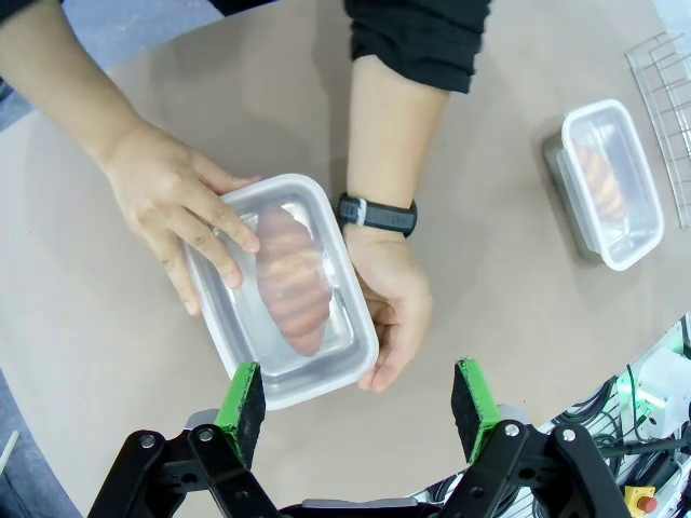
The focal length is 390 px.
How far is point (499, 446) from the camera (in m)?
0.084
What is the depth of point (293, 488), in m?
0.390
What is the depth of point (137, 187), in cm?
25.6
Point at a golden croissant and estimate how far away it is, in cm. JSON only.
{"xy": [293, 284], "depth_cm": 34.5}
